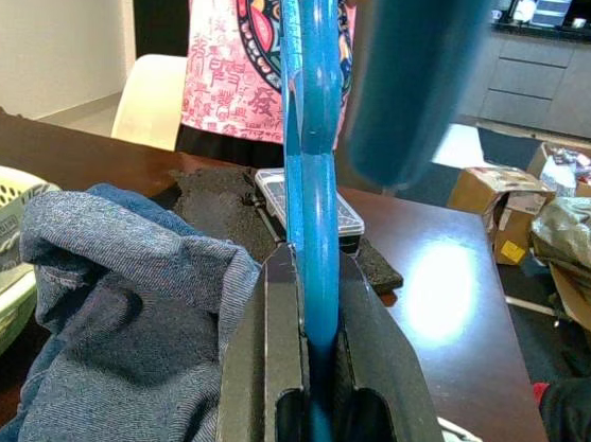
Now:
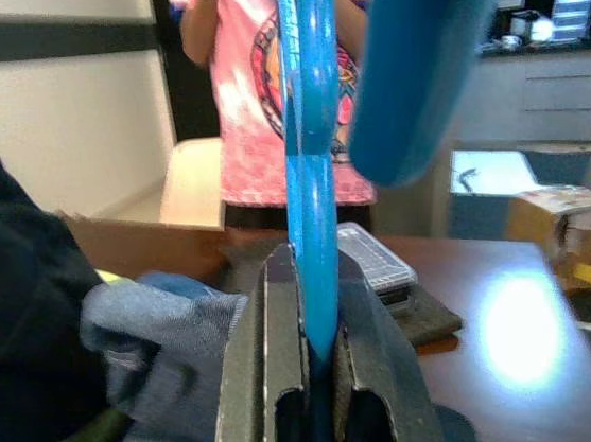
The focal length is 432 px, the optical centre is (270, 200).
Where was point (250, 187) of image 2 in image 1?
[213, 114]
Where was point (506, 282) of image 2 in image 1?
[448, 248]
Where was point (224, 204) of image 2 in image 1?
[182, 128]
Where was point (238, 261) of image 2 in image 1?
[189, 189]
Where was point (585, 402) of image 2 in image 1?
[496, 366]
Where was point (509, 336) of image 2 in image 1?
[442, 299]
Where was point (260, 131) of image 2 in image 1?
[234, 57]
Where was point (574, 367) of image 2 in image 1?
[493, 334]
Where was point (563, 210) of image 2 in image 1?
[505, 190]
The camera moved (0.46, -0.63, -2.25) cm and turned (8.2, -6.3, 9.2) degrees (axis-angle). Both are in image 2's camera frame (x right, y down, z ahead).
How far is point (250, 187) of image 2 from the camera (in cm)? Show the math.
Same point in image 1: (213, 114)
Lens distortion: small
Corrected for the turn = (213, 114) rotated by (-8.2, 6.3, -9.2) degrees = (253, 183)
Disparity in y = 183 − 187 = -4 px, too small to triangulate
Depth by eye ≈ 84.2 cm
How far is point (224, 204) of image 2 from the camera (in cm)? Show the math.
Same point in image 1: (182, 128)
Lens distortion: small
Corrected for the turn = (182, 128) rotated by (-8.2, 6.3, -9.2) degrees = (226, 202)
Disparity in x = 226 − 224 = 2 px, too small to triangulate
Depth by eye ≈ 89.4 cm
